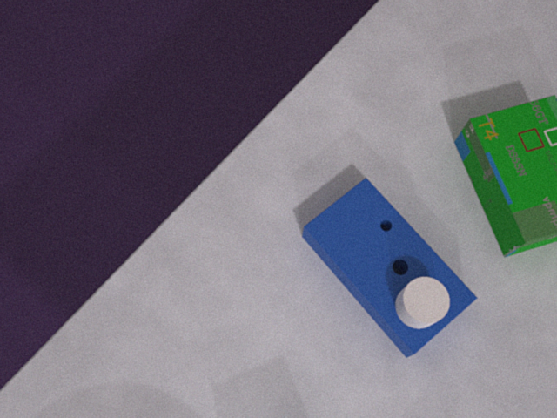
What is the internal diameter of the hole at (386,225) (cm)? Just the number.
0.9

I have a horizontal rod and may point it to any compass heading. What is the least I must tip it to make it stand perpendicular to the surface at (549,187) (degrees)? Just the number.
90

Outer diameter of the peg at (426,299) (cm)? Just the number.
3.2

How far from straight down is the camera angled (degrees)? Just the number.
19

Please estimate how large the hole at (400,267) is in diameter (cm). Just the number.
1.2

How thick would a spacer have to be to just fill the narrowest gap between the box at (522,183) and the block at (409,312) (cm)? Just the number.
5.1

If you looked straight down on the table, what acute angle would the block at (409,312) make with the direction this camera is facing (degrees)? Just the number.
41

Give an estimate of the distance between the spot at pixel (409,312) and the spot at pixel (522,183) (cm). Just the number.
14.0

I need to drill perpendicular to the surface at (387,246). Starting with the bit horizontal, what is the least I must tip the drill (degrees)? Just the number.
90

